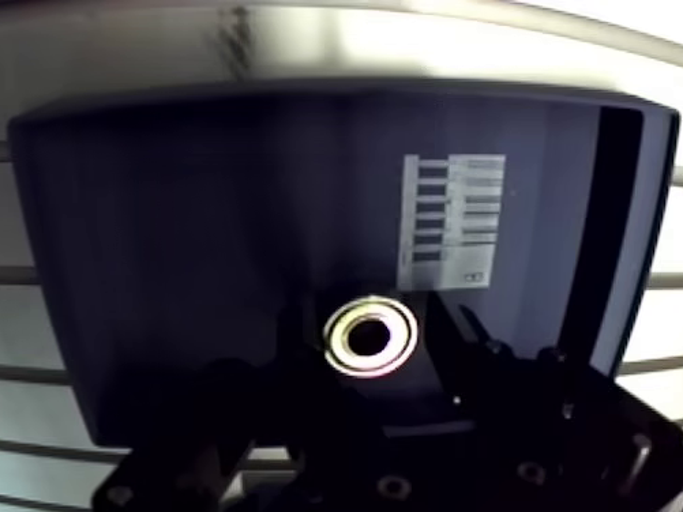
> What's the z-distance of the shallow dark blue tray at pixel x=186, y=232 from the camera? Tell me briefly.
Its depth is about 168 mm.
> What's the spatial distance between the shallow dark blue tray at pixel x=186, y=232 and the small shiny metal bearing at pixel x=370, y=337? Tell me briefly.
roughly 74 mm
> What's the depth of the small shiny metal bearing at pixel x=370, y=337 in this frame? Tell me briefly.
Around 185 mm.
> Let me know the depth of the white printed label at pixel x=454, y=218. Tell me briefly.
The camera is 177 mm from the white printed label at pixel x=454, y=218.
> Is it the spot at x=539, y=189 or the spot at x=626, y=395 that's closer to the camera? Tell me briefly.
Pretty sure it's the spot at x=626, y=395.
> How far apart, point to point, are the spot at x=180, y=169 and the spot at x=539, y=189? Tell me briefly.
Best guess: 122 mm.
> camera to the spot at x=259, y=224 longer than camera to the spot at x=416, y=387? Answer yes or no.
no
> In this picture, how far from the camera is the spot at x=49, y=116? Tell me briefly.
Roughly 125 mm from the viewpoint.
